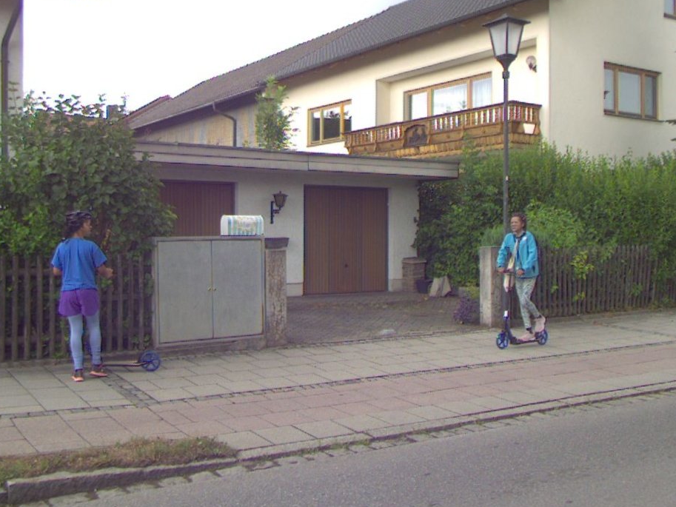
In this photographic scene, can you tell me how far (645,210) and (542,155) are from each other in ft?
8.62

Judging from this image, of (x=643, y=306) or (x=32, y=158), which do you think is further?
(x=643, y=306)

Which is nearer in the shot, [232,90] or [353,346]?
[353,346]

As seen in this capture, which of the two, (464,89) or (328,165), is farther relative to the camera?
(464,89)

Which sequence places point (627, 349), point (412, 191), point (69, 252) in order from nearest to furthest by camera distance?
point (69, 252), point (627, 349), point (412, 191)

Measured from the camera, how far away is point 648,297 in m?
12.9

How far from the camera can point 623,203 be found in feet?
43.5

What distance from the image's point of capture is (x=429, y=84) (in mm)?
22570

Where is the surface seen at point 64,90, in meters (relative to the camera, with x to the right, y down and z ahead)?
(-2.94, -1.68, 7.49)

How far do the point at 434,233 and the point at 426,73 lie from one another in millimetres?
7407

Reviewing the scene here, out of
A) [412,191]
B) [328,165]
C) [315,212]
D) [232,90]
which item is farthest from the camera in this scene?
[232,90]

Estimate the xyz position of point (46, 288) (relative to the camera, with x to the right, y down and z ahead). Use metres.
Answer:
(-2.87, 0.33, 6.90)

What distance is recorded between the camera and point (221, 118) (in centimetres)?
3127

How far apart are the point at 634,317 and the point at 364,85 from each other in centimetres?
1382

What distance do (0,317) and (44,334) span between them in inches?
17.9

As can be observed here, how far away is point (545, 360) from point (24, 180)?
18.8 ft

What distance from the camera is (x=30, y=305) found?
6.84m

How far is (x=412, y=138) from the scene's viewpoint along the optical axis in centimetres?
2049

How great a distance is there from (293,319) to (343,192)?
6.05 meters

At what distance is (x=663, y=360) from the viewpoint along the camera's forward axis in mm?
8489

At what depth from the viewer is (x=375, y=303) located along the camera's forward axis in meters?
13.2

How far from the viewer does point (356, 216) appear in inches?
652

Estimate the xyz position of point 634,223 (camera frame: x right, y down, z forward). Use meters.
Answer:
(4.96, -0.51, 13.11)
